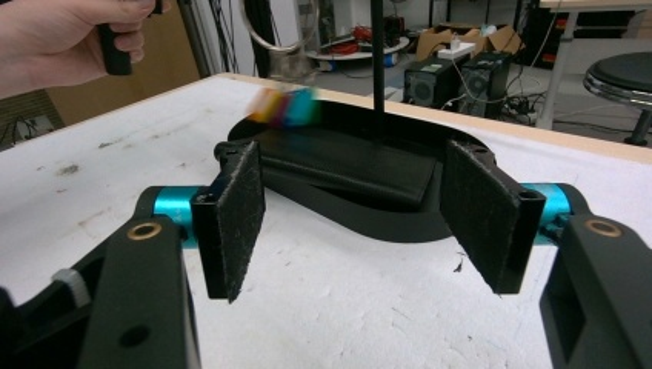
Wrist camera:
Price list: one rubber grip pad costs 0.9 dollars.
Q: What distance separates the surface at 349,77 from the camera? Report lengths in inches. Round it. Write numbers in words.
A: One hundred eight inches.
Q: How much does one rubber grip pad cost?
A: 0.9 dollars
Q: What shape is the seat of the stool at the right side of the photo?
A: The seat of the stool is round.
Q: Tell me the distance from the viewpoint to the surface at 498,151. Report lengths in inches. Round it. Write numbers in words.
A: Fourteen inches.
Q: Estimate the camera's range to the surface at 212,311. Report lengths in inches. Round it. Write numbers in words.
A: Nine inches.
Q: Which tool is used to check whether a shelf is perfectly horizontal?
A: A spirit level
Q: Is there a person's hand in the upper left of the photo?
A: Yes, a hand is visible in the upper left.
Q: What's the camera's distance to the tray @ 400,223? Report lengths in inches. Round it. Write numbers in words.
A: Ten inches.
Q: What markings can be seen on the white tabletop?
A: Dark smudges and scuffs
